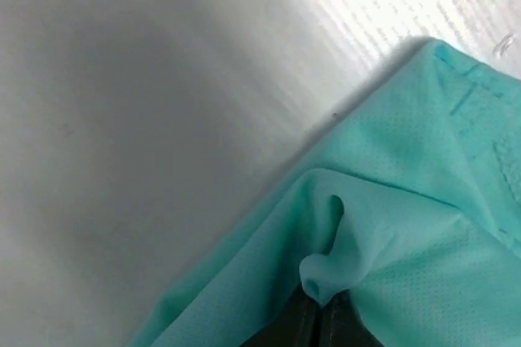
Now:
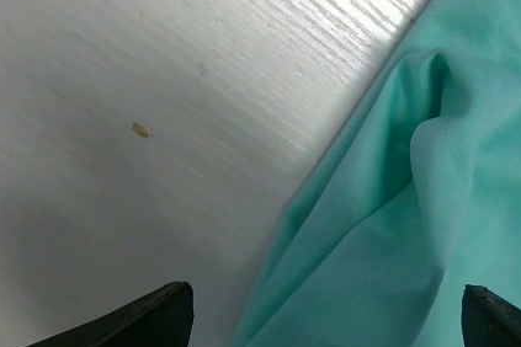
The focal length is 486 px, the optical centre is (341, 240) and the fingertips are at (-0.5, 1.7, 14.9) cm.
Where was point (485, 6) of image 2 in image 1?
[420, 129]
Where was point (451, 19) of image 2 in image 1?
[380, 131]
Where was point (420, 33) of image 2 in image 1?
[342, 137]
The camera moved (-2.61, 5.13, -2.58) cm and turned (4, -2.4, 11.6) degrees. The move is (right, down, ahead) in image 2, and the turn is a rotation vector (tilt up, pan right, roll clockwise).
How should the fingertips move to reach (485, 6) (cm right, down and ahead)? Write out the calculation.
Same point in image 1: (420, 129)
Lens distortion: small
With the camera's turn undone = (420, 129) rotated by (-4, 2.4, -11.6) degrees = (419, 148)
Parallax in y = 148 - 6 = 142 px
Pixels from centre = 148 - 240 = -92 px
Depth = (focal length * move down - pixels from centre * move ahead) / parallax = (486 * 5.13 - (-92) * (-2.58)) / 142 = (2493.18 - 237.36) / 142 = 2255.82 / 142 = 15.9 cm
Right of the camera = (x - centre x) * depth / focal length = (485 - 341) * 15.9 / 486 = 4.7 cm
Down from the camera = (y - centre y) * depth / focal length = (6 - 240) * 15.9 / 486 = -7.7 cm
Offset = (right, down, depth) - fingertips = (4.7, -7.7, 15.9) - (-0.5, 1.7, 14.9) = (5.2, -9.4, 1.0) cm
Between the fingers? no
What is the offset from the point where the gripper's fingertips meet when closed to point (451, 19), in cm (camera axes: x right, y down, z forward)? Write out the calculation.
Same point in image 1: (380, 131)
Lens distortion: small
With the camera's turn undone = (380, 131) rotated by (-4, 2.4, -11.6) degrees = (381, 158)
Parallax in y = 158 - 19 = 139 px
Pixels from centre = 158 - 240 = -82 px
Depth = (focal length * move down - pixels from centre * move ahead) / parallax = (486 * 5.13 - (-82) * (-2.58)) / 139 = (2493.18 - 211.56) / 139 = 2281.62 / 139 = 16.4 cm
Right of the camera = (x - centre x) * depth / focal length = (451 - 341) * 16.4 / 486 = 3.7 cm
Down from the camera = (y - centre y) * depth / focal length = (19 - 240) * 16.4 / 486 = -7.5 cm
Offset = (right, down, depth) - fingertips = (3.7, -7.5, 16.4) - (-0.5, 1.7, 14.9) = (4.2, -9.2, 1.5) cm
Between the fingers? no
